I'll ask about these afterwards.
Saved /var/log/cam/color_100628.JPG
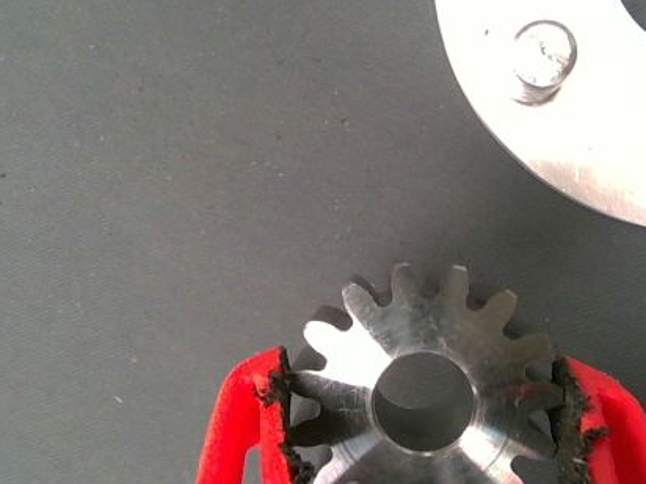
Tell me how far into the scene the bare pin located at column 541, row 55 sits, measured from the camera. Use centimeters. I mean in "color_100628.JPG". ~14.2 cm
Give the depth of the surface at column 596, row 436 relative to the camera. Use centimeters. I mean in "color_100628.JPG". ~7.7 cm
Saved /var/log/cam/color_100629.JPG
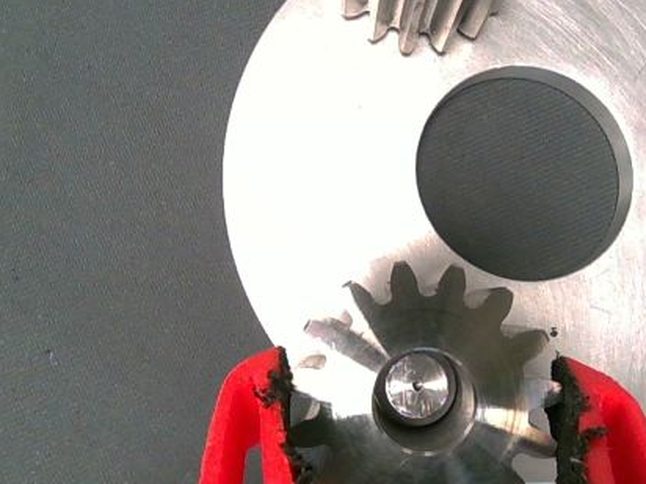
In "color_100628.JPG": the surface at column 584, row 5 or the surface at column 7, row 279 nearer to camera The surface at column 584, row 5
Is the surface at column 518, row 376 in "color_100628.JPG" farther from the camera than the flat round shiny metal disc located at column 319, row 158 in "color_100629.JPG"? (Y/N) N
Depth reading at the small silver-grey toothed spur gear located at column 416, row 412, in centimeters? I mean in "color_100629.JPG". ~8.9 cm
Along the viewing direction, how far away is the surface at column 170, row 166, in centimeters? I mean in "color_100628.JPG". ~16.9 cm
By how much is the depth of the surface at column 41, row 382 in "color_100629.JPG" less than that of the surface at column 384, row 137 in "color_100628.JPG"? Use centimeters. 2.2 cm
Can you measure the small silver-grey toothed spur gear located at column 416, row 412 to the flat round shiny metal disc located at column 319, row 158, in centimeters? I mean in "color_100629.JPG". ~6.9 cm
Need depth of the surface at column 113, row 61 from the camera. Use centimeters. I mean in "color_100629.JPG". ~14.5 cm
